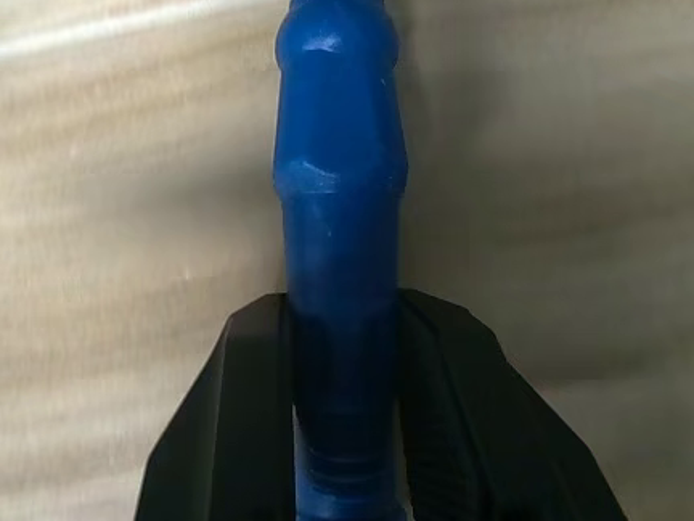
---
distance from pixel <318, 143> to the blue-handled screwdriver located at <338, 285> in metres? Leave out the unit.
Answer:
0.019
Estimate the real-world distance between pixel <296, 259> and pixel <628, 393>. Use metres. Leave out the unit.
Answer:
0.057
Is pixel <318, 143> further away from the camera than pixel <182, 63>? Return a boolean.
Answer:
False
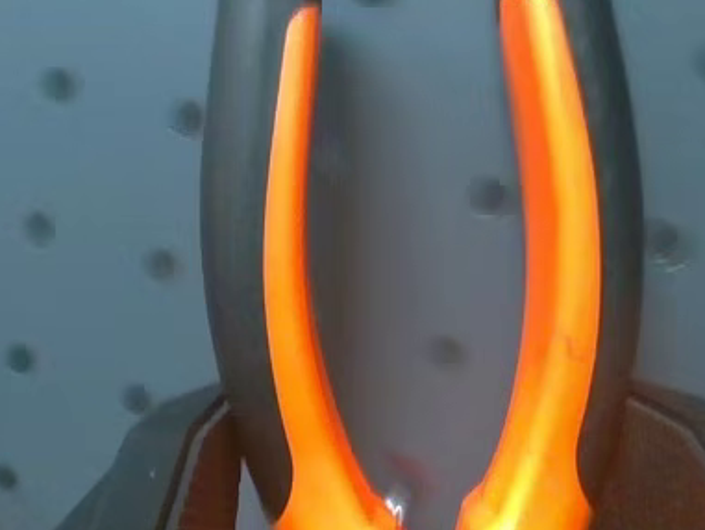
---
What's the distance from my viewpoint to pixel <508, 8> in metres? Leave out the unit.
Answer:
0.085
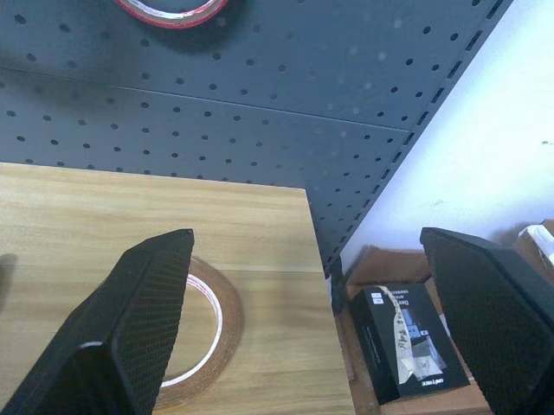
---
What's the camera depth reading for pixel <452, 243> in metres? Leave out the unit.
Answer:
0.088
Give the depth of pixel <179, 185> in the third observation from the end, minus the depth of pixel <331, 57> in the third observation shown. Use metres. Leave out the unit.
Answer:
-0.138
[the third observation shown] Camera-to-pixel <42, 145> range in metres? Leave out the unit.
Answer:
0.284
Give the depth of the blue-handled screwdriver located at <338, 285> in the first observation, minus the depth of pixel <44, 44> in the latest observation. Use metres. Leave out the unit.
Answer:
-0.136
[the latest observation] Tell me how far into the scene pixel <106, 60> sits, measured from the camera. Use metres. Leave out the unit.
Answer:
0.233
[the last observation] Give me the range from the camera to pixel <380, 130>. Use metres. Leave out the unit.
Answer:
0.306
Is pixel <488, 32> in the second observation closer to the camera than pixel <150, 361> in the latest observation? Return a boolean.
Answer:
False
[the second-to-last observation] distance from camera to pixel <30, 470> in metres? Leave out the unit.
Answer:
0.126
